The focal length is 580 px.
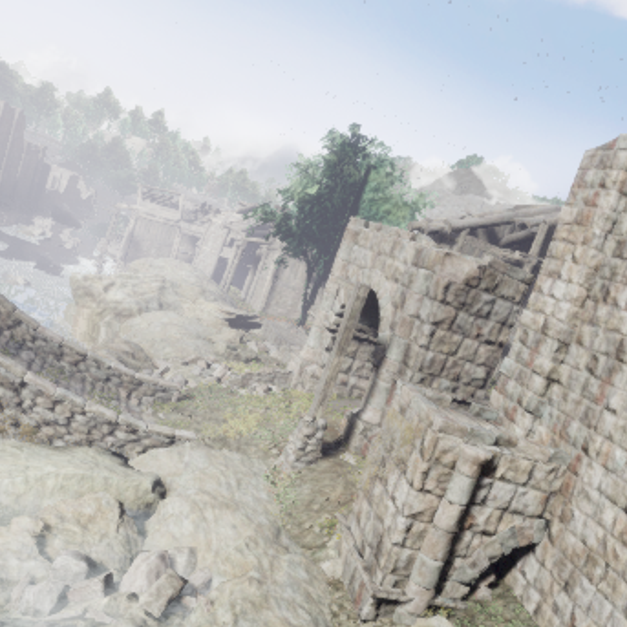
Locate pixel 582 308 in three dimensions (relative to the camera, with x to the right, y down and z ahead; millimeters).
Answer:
(4990, -90, 10306)

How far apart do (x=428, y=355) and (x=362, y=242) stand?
240 inches

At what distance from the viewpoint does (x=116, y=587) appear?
9791mm

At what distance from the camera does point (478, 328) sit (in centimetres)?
1514

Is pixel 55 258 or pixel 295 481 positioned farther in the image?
pixel 55 258

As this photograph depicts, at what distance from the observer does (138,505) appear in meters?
12.3

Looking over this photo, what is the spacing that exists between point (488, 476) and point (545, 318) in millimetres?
3386

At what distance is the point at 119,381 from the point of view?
18053 millimetres

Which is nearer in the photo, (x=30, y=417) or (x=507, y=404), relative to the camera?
(x=507, y=404)

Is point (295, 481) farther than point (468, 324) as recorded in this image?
No

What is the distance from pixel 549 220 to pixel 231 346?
49.8 ft

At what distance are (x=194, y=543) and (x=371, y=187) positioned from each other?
96.2 feet

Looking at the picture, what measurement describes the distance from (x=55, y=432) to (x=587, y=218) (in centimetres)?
1245

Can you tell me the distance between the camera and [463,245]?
27760 mm

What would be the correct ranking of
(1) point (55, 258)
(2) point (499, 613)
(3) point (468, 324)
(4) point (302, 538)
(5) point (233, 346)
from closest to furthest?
1. (2) point (499, 613)
2. (4) point (302, 538)
3. (3) point (468, 324)
4. (5) point (233, 346)
5. (1) point (55, 258)

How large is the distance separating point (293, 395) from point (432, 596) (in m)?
10.9

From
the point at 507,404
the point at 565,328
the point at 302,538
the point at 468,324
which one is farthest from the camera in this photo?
the point at 468,324

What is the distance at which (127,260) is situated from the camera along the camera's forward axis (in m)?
71.4

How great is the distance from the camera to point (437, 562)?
9198mm

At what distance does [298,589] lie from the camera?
10124 millimetres

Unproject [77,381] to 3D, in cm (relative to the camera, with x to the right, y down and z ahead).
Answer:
(-646, 196, 1717)

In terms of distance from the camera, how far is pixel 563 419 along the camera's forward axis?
393 inches

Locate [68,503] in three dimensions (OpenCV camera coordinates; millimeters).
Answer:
(-4490, 3587, 11349)
